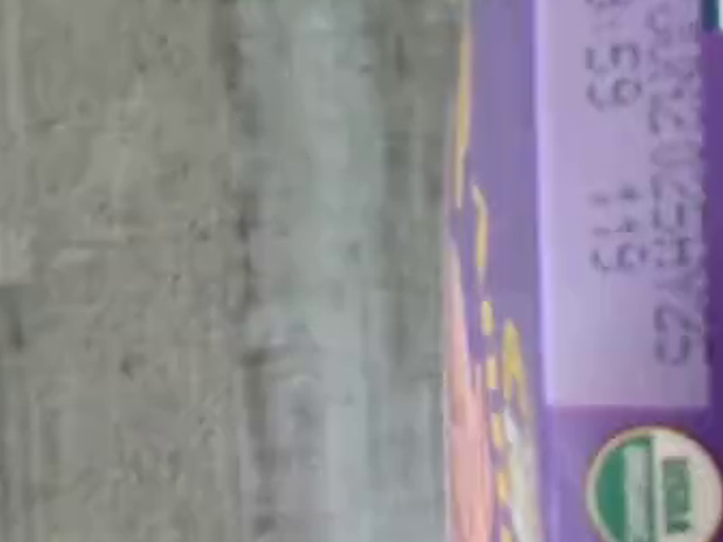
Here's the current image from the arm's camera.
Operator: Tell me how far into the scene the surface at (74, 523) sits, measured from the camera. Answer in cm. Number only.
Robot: 39.0
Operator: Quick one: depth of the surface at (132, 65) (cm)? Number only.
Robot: 38.6
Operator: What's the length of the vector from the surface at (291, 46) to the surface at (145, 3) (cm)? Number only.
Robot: 4.5
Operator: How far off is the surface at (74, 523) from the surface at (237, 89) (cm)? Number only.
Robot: 13.7
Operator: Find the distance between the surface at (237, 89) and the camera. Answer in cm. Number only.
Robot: 38.7
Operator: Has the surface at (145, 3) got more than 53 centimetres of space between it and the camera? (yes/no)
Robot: no
